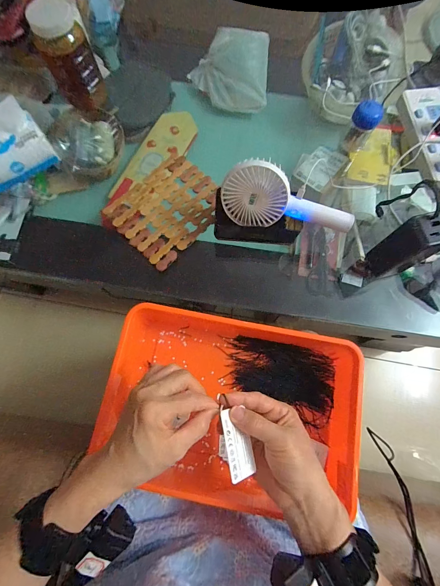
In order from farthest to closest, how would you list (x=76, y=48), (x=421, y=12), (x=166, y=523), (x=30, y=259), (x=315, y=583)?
(x=421, y=12), (x=30, y=259), (x=76, y=48), (x=166, y=523), (x=315, y=583)

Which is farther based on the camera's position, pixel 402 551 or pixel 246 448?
pixel 402 551

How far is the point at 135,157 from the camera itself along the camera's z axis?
75.4 cm

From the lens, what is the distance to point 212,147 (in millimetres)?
813

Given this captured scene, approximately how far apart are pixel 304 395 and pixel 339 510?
157 mm

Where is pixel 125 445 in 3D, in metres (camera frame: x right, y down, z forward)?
(-0.083, 0.134, 0.249)

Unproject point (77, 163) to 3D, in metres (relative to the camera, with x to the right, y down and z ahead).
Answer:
(-0.330, -0.301, 0.656)

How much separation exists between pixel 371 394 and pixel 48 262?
138.3 cm

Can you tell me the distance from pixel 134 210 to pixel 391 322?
60.9 cm

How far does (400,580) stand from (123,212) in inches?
29.56

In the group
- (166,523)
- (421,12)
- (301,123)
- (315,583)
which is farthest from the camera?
(421,12)

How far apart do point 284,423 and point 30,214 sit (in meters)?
0.747

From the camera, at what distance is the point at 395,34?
75.2 centimetres

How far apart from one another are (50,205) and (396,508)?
3.190ft

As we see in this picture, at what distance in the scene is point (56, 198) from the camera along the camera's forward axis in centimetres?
73.0

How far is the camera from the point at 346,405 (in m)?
0.367

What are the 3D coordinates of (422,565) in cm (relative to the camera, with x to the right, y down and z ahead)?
(31.5, 42.4, 44.2)

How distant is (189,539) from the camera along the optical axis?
33.1 cm

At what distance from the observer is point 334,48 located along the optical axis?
31.20 inches

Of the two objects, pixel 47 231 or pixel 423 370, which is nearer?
pixel 47 231

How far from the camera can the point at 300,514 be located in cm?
26.5

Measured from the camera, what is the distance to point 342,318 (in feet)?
2.247
